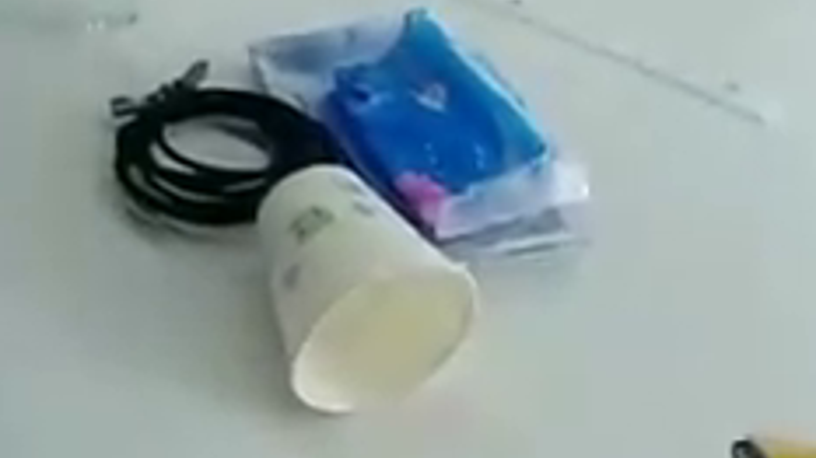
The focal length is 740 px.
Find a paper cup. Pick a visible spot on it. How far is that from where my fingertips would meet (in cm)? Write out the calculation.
Where the fingertips would meet: at (384, 435), depth ≈ 12.8 cm
Paper cup: at (369, 302), depth ≈ 24.9 cm
Ahead = object depth − fingertip depth = 24.9 − 12.8 = 12.1 cm
Right of the fingertips ≈ 0.5 cm
Down from the fingertips ≈ 0.2 cm
Total distance = √(ahead² + right² + down²) = √(12.1² + 0.5² + 0.2²) = 12.1 cm
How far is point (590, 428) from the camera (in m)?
0.275
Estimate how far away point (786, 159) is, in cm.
46.3
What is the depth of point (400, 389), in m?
0.277
